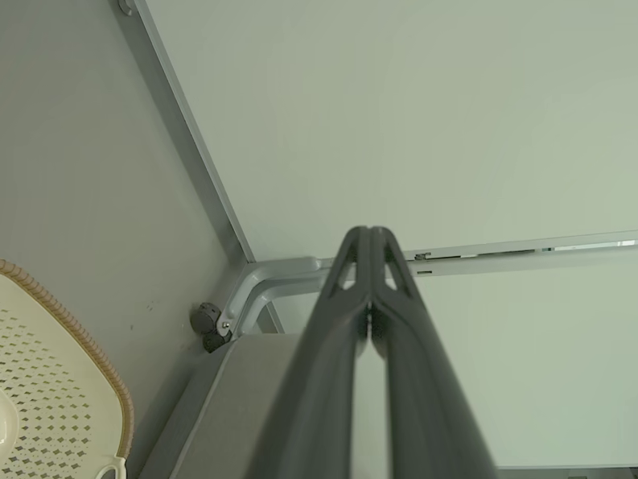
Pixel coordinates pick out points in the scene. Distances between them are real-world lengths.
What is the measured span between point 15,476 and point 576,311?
106.4cm

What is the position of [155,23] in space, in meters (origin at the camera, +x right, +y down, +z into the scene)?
(-0.281, -0.373, 0.684)

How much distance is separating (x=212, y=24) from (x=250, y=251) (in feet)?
1.631

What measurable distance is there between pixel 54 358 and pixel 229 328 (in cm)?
43.5

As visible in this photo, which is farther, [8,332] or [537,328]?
[537,328]

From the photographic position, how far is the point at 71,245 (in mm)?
605

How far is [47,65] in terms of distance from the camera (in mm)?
580

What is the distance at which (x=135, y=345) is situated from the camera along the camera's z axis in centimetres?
70.8

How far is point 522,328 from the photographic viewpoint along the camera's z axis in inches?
38.31

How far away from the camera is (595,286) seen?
855mm

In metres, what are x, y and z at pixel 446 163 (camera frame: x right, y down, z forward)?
(0.250, -0.149, 0.743)

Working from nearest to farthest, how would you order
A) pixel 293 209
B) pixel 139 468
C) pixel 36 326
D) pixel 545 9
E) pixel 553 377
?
pixel 36 326
pixel 545 9
pixel 139 468
pixel 293 209
pixel 553 377

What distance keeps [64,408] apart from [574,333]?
3.454 feet

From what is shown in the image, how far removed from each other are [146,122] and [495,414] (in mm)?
1258

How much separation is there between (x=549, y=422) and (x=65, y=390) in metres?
1.307

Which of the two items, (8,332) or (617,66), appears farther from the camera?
(617,66)

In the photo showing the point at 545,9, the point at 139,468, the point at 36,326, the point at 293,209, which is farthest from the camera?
the point at 293,209

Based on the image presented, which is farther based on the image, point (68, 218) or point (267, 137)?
point (267, 137)

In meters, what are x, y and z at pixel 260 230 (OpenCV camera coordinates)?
(-0.132, -0.021, 0.927)

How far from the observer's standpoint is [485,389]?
3.754ft

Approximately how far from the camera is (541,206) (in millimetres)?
763

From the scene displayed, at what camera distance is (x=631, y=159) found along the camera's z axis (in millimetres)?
668

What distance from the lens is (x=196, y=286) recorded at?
0.887m
